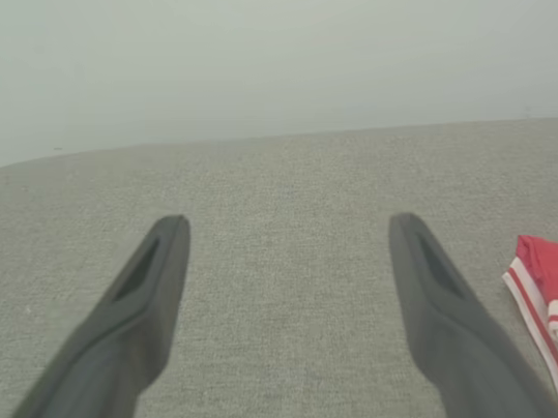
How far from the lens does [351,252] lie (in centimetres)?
31.7

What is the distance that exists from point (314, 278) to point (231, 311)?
52 mm

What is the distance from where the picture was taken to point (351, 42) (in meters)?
0.62

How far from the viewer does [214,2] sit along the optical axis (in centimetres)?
61.2

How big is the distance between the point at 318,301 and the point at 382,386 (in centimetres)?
6.4

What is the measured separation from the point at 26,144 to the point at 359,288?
0.63 meters

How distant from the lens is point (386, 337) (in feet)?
0.84

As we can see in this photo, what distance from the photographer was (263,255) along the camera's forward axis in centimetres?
32.7

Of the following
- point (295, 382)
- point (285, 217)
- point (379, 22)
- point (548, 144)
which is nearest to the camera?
point (295, 382)

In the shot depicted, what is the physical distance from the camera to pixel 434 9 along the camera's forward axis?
593 mm

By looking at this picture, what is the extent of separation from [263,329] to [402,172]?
190mm

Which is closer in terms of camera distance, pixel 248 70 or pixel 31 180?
pixel 31 180

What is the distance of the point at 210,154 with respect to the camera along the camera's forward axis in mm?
488

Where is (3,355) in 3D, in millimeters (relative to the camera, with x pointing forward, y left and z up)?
(283, 150, -80)

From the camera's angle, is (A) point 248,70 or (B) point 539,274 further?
(A) point 248,70

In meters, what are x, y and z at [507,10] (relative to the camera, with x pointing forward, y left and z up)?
(0.585, -0.277, 0.241)

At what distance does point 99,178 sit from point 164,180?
0.07 m

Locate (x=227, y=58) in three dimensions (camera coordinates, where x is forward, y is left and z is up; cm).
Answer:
(64.9, 6.6, 19.5)

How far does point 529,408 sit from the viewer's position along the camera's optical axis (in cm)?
6.2

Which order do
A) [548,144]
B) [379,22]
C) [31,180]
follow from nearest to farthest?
[548,144] < [31,180] < [379,22]

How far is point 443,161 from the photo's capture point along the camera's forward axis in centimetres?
40.7

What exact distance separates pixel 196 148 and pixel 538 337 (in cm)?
35.8

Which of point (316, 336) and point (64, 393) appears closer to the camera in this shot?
point (64, 393)
